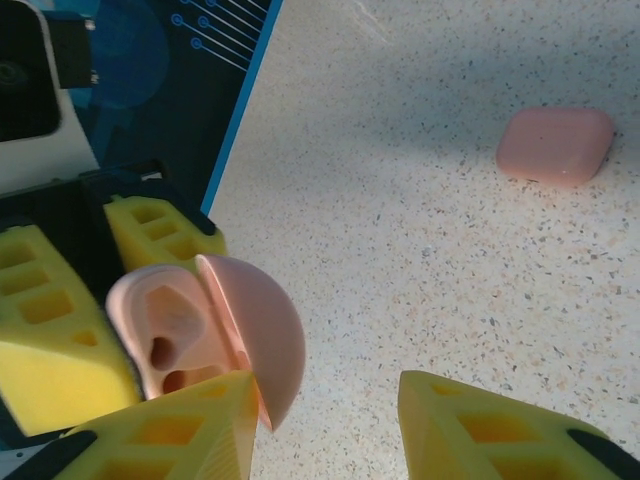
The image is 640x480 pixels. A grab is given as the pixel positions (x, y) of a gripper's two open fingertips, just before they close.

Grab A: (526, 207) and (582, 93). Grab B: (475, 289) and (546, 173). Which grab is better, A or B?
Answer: A

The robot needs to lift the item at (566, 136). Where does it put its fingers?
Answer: [[532, 201], [575, 99]]

